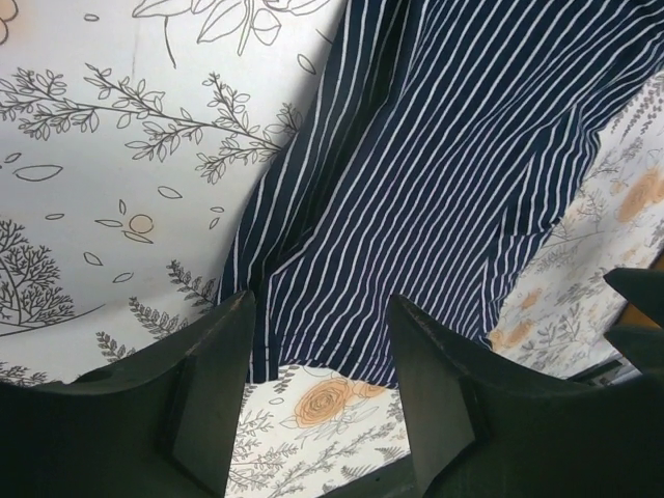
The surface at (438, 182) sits 181 millimetres from the camera.
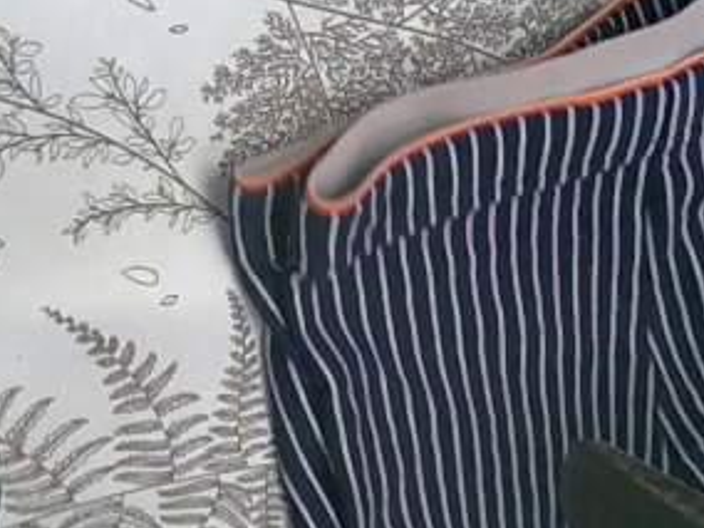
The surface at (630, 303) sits 284 millimetres from the camera.
